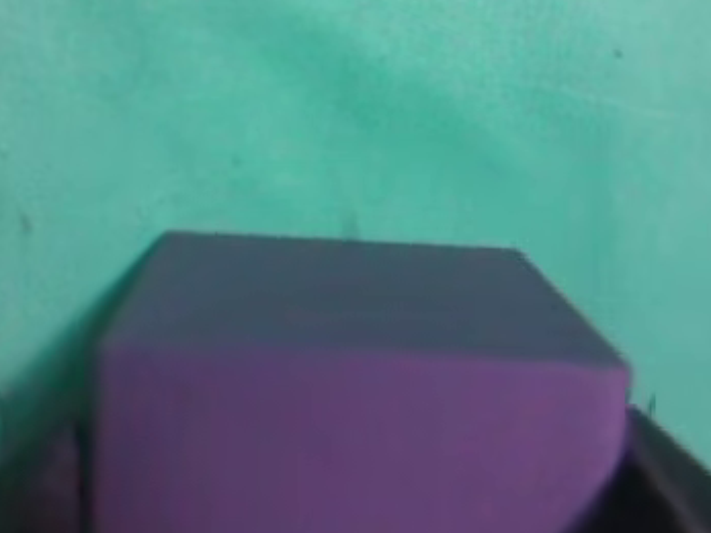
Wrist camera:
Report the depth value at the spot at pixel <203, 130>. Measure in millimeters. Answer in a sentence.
From the viewpoint of this photo, the spot at pixel <203, 130> is 146 mm away.
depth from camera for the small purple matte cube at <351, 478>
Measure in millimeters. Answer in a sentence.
The small purple matte cube at <351, 478> lies at roughly 102 mm from the camera.
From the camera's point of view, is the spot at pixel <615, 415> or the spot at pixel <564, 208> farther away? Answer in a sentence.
Of the pair the spot at pixel <564, 208> and the spot at pixel <615, 415>, the one farther out is the spot at pixel <564, 208>.
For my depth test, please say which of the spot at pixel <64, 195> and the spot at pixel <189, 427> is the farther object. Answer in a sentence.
As for the spot at pixel <64, 195> and the spot at pixel <189, 427>, the farther away is the spot at pixel <64, 195>.
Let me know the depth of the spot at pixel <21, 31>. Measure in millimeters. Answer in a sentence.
The spot at pixel <21, 31> appears at a camera distance of 141 mm.
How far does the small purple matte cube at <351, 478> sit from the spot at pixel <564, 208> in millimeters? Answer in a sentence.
Between the spot at pixel <564, 208> and the small purple matte cube at <351, 478>, the distance is 70 mm.
